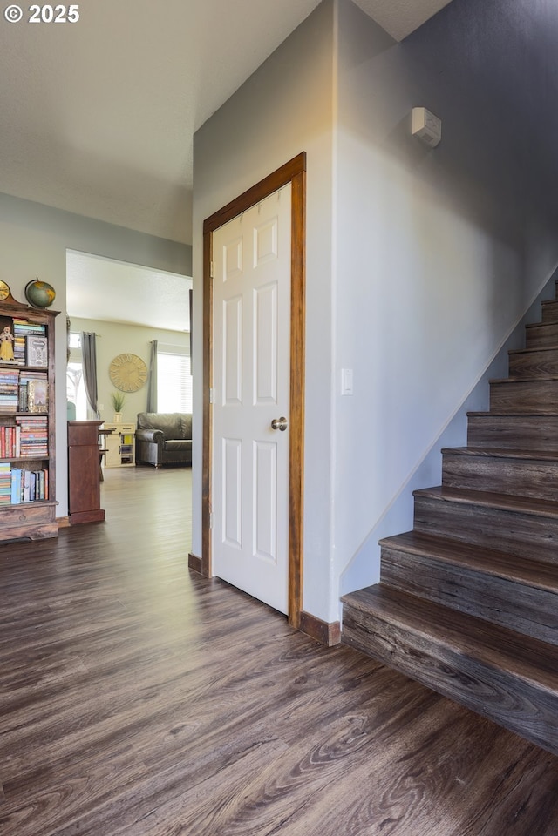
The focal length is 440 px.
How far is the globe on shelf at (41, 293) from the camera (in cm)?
373.8
